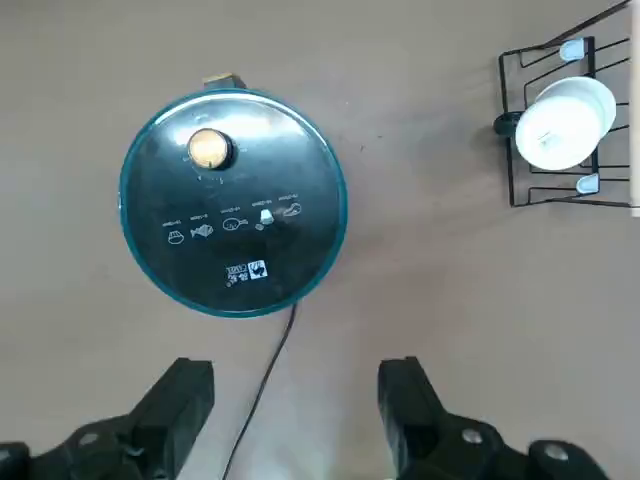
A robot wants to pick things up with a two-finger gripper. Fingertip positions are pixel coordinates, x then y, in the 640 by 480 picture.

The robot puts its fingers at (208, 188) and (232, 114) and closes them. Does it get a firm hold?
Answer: Yes

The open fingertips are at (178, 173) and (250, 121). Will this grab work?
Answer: Yes

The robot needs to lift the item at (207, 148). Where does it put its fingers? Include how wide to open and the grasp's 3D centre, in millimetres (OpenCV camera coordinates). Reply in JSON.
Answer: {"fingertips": [[209, 182], [218, 117]], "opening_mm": 56, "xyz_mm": [-95, -82, 336]}

